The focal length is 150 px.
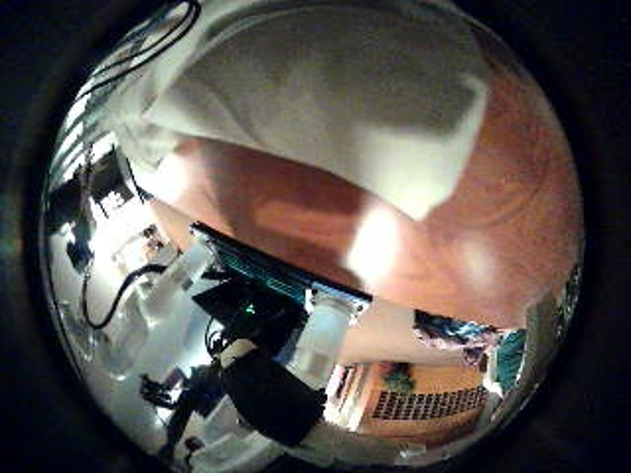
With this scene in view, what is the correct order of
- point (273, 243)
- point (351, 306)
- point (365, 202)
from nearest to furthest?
point (365, 202)
point (273, 243)
point (351, 306)

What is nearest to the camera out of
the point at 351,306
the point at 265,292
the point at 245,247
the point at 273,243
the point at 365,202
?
the point at 365,202

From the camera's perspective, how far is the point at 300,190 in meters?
0.124

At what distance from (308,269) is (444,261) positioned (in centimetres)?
15.3

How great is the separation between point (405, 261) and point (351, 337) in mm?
3048

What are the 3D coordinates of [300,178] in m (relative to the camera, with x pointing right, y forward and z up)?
(-0.008, 0.118, 0.045)

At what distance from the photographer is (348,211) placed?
11.9 cm

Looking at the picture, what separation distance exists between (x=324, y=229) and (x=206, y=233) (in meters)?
0.424

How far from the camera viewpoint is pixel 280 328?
16.09 inches

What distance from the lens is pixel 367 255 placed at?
0.449 ft

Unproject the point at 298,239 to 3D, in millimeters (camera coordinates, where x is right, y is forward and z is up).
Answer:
(-13, 164, -7)

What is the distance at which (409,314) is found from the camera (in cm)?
137.5

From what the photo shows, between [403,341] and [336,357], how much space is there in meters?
2.642

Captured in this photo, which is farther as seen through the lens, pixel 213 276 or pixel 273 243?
pixel 213 276

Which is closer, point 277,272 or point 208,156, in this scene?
point 208,156

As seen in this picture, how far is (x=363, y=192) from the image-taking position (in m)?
0.104

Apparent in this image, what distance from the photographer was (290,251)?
0.183m

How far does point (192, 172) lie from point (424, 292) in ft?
1.124

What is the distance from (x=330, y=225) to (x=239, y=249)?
0.317 metres

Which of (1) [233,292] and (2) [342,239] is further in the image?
(1) [233,292]

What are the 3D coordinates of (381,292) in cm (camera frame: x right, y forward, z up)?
(8.6, 16.3, -7.3)

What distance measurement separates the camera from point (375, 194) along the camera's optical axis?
10.0cm

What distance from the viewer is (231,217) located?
19.4 centimetres
